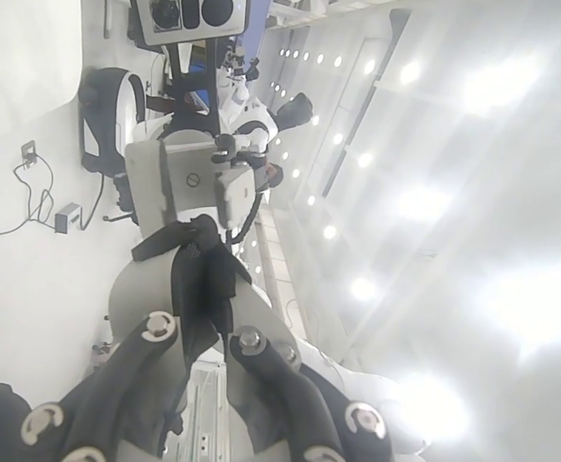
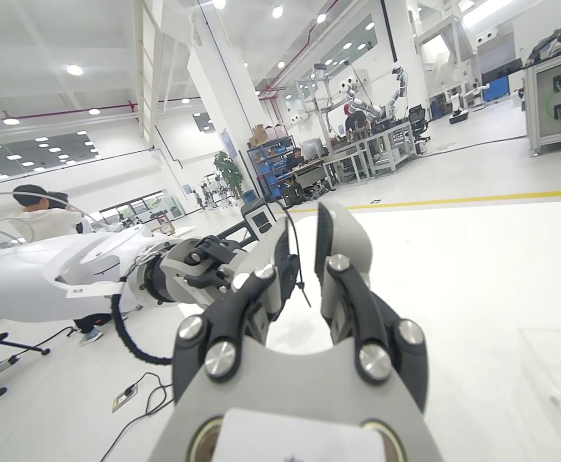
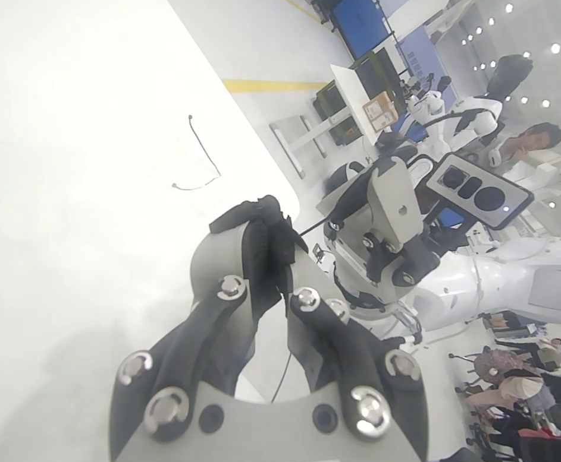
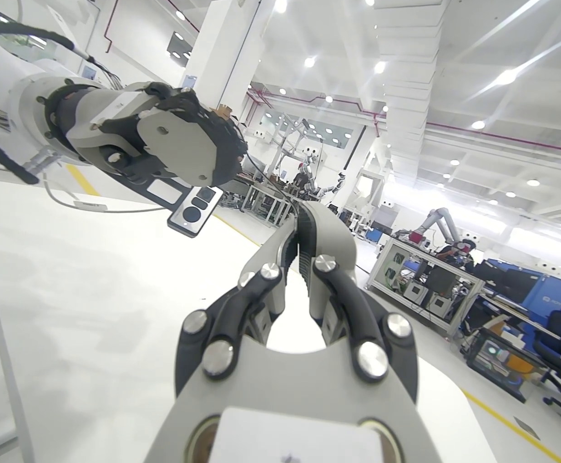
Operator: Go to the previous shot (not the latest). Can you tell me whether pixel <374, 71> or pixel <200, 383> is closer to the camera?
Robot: pixel <200, 383>
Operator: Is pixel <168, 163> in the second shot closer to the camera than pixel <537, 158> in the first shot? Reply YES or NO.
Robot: NO
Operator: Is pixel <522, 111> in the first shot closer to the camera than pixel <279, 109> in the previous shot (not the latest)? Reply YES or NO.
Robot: NO
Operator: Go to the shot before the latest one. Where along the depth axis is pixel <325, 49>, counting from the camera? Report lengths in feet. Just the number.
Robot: 14.2
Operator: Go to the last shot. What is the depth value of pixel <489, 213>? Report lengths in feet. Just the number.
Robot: 18.4
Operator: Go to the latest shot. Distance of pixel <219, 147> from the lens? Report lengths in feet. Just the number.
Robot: 0.4
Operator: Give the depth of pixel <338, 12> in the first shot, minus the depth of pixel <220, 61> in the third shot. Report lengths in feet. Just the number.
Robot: 16.8
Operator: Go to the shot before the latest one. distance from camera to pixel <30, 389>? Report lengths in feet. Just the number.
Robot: 0.6
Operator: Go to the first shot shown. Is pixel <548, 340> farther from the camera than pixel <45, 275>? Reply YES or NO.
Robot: YES
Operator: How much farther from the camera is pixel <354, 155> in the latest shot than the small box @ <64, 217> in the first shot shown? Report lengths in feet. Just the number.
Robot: 16.3
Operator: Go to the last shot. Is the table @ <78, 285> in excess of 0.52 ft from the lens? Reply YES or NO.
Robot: YES
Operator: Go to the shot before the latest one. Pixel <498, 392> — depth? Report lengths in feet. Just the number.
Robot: 9.2
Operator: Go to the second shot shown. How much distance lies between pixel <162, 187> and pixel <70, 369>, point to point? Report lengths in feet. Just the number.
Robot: 19.5
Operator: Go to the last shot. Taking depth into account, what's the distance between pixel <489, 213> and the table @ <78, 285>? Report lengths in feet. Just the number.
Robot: 27.8
